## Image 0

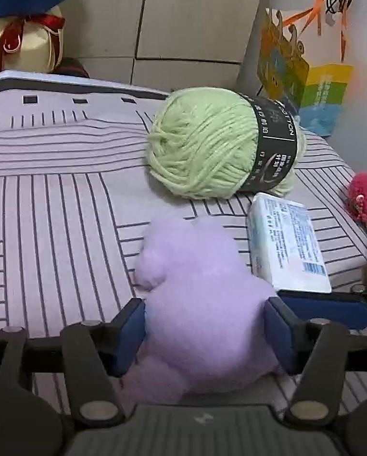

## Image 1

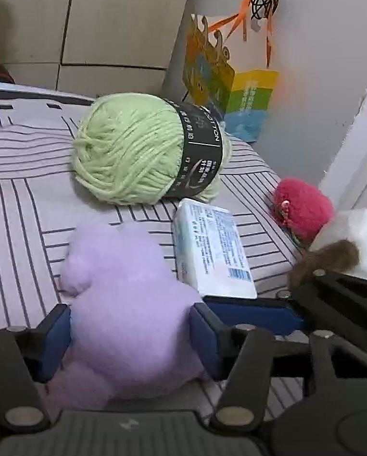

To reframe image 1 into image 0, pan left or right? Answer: left
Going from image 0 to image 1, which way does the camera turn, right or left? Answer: right
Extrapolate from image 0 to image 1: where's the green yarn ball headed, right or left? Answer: left
